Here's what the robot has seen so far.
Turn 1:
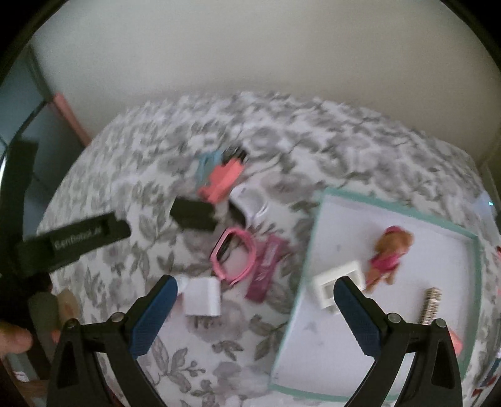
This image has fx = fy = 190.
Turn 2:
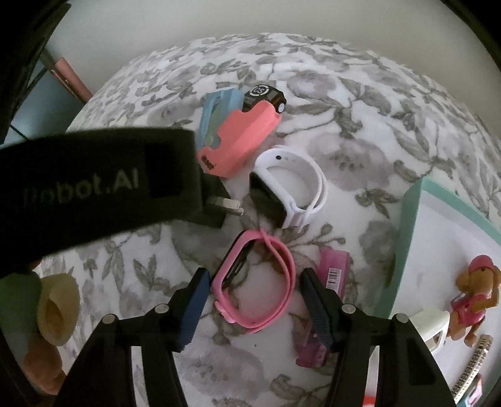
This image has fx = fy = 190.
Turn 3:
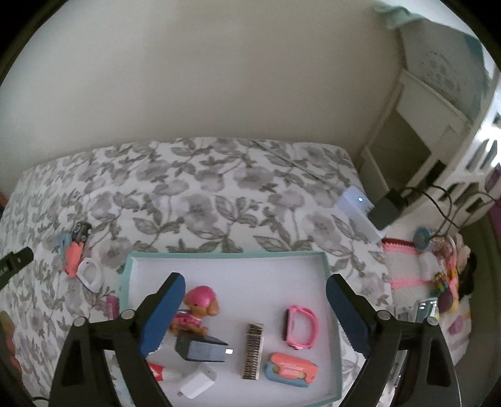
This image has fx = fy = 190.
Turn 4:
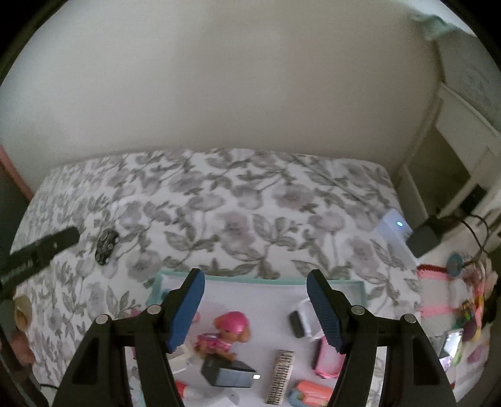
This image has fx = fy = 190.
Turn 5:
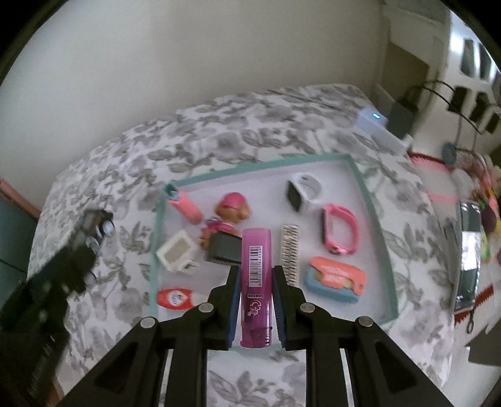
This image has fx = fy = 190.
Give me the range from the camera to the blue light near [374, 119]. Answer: 0.274 m
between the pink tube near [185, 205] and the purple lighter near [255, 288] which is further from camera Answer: The pink tube
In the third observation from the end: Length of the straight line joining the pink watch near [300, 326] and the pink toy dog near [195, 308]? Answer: 0.144 m
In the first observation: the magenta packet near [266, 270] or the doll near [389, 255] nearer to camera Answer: The doll
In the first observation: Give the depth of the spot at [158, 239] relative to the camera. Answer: 0.256 m
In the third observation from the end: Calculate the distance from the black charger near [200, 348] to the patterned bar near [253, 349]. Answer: 0.071 m
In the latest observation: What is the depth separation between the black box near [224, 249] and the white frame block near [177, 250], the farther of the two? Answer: 0.041 m
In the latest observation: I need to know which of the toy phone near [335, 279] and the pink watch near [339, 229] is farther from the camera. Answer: The pink watch
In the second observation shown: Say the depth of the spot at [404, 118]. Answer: 0.137 m
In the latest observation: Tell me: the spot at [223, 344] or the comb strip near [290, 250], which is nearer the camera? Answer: The spot at [223, 344]
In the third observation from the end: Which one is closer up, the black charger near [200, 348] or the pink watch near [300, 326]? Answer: The black charger
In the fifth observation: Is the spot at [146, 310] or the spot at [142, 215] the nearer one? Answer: The spot at [146, 310]
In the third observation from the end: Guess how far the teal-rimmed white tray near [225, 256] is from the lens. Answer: 0.257 m
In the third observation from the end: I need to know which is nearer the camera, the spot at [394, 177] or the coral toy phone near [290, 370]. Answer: The coral toy phone near [290, 370]
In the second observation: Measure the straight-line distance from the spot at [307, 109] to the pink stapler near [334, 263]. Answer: 0.144 m
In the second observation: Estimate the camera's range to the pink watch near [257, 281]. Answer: 0.126 m
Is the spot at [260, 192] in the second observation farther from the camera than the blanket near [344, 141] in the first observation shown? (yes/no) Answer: No
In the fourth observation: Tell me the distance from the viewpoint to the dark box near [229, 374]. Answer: 0.154 m
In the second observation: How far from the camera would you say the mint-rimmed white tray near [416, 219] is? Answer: 0.086 m
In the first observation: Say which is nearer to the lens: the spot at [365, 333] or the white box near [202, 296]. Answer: The spot at [365, 333]
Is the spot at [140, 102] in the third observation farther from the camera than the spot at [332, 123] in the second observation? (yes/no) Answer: Yes
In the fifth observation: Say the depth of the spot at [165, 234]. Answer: 0.267 m
